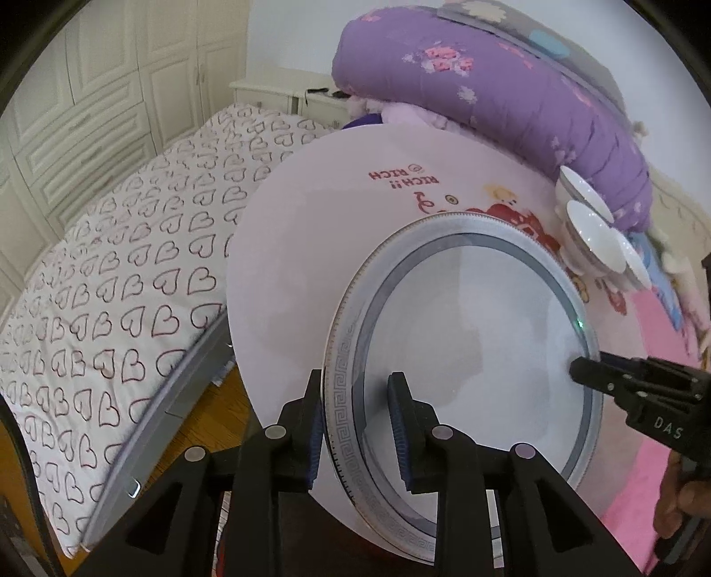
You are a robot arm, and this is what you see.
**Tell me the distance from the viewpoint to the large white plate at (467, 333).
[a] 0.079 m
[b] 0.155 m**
[b] 0.155 m

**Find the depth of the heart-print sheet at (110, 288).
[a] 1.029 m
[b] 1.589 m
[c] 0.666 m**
[c] 0.666 m

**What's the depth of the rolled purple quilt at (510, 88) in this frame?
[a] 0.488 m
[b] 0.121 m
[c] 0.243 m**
[a] 0.488 m

